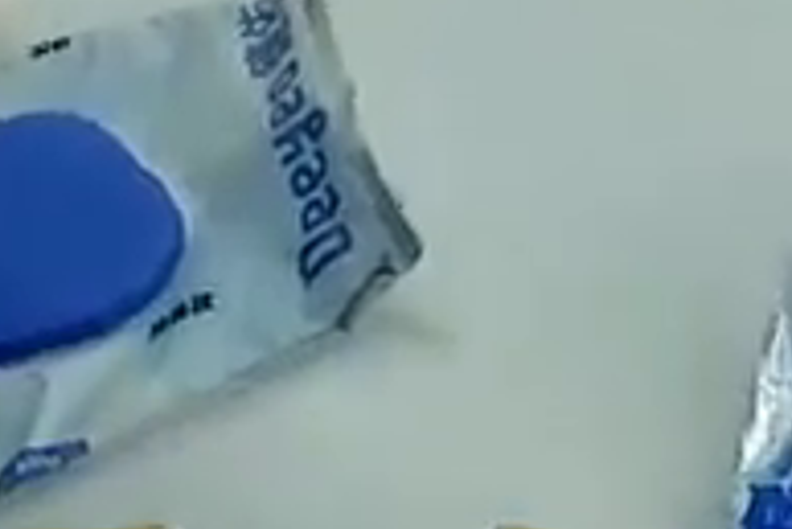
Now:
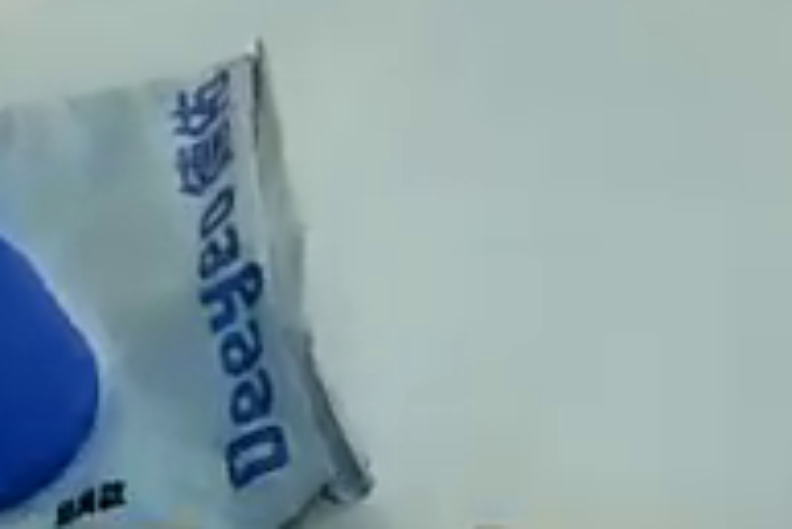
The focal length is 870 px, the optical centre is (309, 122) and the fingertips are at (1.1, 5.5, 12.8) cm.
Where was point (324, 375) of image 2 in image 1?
[384, 178]
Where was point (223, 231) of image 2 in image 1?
[290, 92]
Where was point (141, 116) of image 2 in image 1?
[211, 28]
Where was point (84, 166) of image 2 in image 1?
[163, 66]
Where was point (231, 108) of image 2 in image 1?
[288, 11]
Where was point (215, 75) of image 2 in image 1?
out of view
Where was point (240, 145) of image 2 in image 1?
[298, 31]
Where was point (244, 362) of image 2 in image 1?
[311, 184]
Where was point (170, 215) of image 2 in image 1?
[241, 94]
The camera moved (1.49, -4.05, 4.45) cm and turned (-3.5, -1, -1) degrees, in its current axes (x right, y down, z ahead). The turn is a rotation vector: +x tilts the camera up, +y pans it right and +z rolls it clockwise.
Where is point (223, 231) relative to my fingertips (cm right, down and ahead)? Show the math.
In image 1: (290, 92)
Lens distortion: small
With the camera's turn undone = (290, 92) rotated by (3.5, 1, 1) degrees = (306, 38)
Disparity in y = 38 − 231 = -193 px
Pixels from centre = 38 − 122 = -84 px
Depth = (focal length × move down − pixels from centre × move ahead) ÷ disparity = (870 × (-4.05) − (-84) × 4.45) ÷ (-193) = (-3523.5 − (-373.8)) ÷ (-193) = -3149.7 ÷ (-193) = 16.3 cm
Right of the camera = (x − centre x) × depth ÷ focal length = (223 − 309) × 16.3 ÷ 870 = -1.6 cm
Down from the camera = (y − centre y) × depth ÷ focal length = (231 − 122) × 16.3 ÷ 870 = 2.0 cm
Offset = (right, down, depth) − fingertips = (-1.6, 2.0, 16.3) − (1.1, 5.5, 12.8) = (-2.7, -3.5, 3.5) cm
If I closed now, would that point be between the fingertips? no
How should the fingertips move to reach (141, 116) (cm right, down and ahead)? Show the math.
In image 1: (211, 28)
Lens distortion: small
With the camera's turn undone = (211, 28) rotated by (3.5, 1, 1) degrees = (228, -28)
Disparity in y = -28 − 116 = -144 px
Pixels from centre = -28 − 122 = -150 px
Depth = (focal length × move down − pixels from centre × move ahead) ÷ disparity = (870 × (-4.05) − (-150) × 4.45) ÷ (-144) = (-3523.5 − (-667.5)) ÷ (-144) = -2856 ÷ (-144) = 19.8 cm
Right of the camera = (x − centre x) × depth ÷ focal length = (141 − 309) × 19.8 ÷ 870 = -3.8 cm
Down from the camera = (y − centre y) × depth ÷ focal length = (116 − 122) × 19.8 ÷ 870 = -0.1 cm
Offset = (right, down, depth) − fingertips = (-3.8, -0.1, 19.8) − (1.1, 5.5, 12.8) = (-4.9, -5.6, 7.0) cm
If I closed now, would that point be between the fingertips? no
